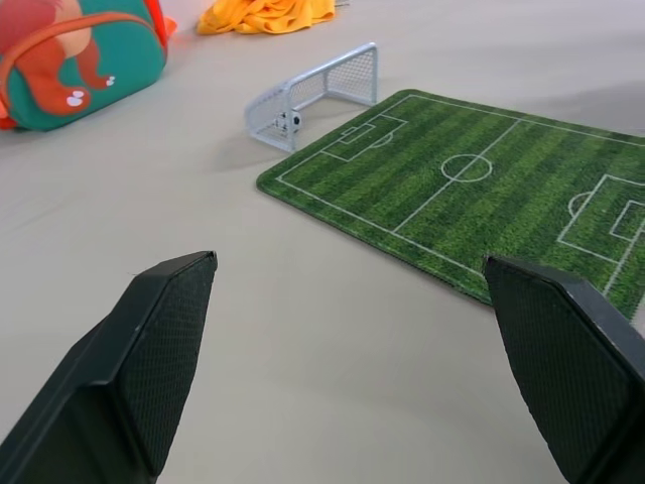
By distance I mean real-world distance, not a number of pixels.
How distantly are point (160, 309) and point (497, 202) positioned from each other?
8.57 inches

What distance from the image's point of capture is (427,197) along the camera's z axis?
24.8 cm

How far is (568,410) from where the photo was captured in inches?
2.65

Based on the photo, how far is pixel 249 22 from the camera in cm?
62.0

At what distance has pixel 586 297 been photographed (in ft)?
0.224

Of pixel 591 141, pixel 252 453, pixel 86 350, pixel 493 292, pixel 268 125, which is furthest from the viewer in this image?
pixel 268 125

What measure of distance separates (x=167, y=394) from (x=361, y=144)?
26.6 cm

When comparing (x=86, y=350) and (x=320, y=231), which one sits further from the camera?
(x=320, y=231)

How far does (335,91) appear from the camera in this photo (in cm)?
39.0

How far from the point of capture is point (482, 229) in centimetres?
21.9

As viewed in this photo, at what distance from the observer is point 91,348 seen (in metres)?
0.060

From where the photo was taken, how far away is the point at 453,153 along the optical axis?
282 mm

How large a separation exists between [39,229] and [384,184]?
0.246 metres

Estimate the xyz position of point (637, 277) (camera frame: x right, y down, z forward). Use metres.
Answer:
(0.148, 0.015, 0.182)

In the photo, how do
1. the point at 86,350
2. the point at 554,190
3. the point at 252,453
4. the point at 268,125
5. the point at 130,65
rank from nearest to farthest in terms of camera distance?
1. the point at 86,350
2. the point at 252,453
3. the point at 554,190
4. the point at 268,125
5. the point at 130,65

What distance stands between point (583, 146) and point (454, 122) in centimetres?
9.4

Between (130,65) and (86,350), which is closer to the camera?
(86,350)

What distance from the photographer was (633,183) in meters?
0.235

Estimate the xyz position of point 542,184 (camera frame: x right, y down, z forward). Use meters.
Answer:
(0.139, -0.038, 0.245)

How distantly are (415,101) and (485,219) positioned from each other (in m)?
0.175

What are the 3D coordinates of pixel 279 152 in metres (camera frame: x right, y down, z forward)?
(-0.033, -0.074, 0.319)

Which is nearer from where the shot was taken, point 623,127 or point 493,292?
point 493,292

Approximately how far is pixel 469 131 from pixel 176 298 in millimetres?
286
